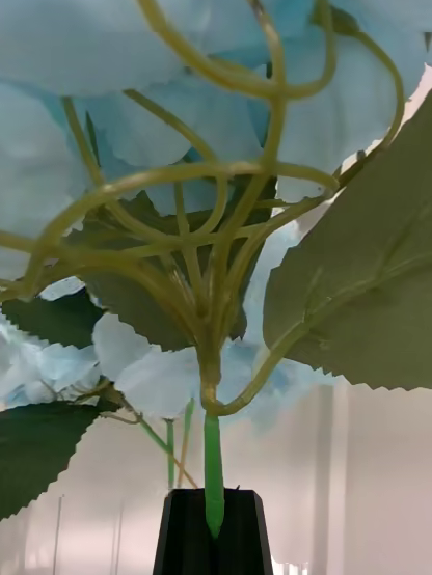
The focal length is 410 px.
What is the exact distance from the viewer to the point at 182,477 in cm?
33.7

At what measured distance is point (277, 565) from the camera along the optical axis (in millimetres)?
329

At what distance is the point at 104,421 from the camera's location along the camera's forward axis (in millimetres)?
343

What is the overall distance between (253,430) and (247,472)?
1.41 inches

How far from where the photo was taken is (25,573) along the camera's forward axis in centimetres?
32.4

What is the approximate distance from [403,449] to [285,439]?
0.104 metres

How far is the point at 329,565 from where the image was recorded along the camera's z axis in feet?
1.083

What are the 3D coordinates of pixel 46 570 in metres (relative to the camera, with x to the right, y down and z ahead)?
(-0.140, 0.234, 0.325)

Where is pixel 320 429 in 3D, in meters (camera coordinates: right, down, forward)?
(0.090, 0.122, 0.346)

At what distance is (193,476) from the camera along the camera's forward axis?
337 mm

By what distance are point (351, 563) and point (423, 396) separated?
154 millimetres

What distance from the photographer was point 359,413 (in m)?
0.351

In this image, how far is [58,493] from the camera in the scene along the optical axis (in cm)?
33.5

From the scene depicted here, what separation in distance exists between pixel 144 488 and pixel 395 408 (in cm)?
22.6

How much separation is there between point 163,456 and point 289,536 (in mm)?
125

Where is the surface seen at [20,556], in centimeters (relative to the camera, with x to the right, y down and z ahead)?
(-16.0, 22.1, 32.4)

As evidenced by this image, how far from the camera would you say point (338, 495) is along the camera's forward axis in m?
0.333
